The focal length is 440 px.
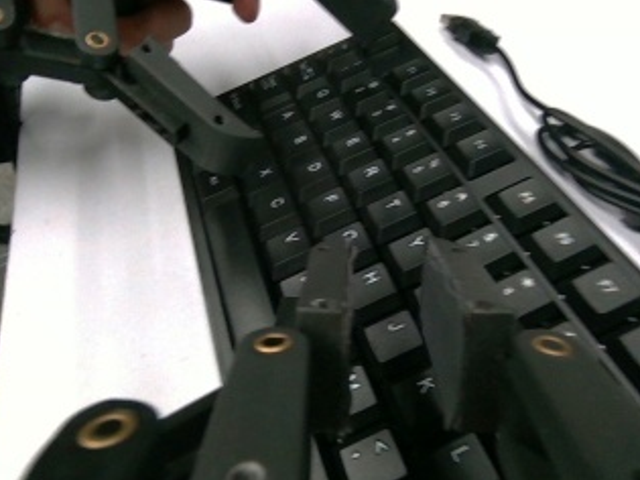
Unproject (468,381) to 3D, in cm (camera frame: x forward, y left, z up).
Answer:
(7.3, -2.5, -2.4)

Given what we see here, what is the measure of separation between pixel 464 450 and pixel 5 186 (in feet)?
5.298

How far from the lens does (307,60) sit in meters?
0.223

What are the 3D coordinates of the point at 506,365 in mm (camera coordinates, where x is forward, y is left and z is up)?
(69, -30, -20)

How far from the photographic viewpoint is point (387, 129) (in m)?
0.182

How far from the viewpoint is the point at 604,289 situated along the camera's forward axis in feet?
0.392

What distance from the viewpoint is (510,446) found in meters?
0.069

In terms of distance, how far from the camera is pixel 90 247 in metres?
0.210

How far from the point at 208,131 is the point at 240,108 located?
91 millimetres

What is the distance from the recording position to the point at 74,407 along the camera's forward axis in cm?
16.4

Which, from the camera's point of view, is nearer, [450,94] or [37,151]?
[450,94]

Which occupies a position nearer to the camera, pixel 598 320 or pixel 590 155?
pixel 598 320

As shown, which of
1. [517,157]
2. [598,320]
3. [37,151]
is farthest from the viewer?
[37,151]

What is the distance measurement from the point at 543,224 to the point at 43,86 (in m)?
0.332

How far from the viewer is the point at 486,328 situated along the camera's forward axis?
7.0 centimetres

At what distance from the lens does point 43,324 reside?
0.191m

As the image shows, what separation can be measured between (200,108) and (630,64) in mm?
197

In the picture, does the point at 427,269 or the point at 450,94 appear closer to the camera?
the point at 427,269

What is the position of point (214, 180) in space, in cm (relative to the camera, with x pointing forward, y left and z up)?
(19.0, 4.5, 2.6)

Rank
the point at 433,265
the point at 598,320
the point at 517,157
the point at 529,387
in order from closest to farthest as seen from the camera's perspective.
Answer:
the point at 529,387
the point at 433,265
the point at 598,320
the point at 517,157

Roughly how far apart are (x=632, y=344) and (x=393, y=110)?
0.122 meters

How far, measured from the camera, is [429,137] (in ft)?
0.576
